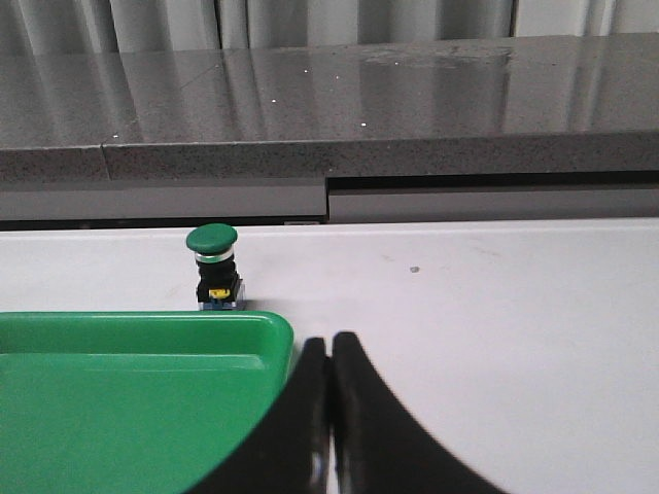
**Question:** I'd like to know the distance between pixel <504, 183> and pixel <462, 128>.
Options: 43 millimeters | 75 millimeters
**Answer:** 75 millimeters

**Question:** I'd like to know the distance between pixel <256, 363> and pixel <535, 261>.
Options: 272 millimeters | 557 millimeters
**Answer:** 272 millimeters

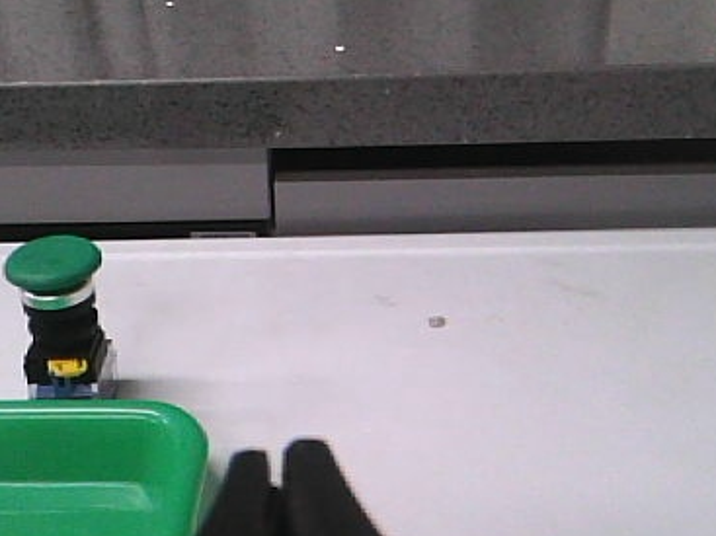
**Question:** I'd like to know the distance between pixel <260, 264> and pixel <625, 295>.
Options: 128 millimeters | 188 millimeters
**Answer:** 188 millimeters

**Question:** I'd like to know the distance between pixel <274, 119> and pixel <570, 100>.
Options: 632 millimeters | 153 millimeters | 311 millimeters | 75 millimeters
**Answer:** 153 millimeters

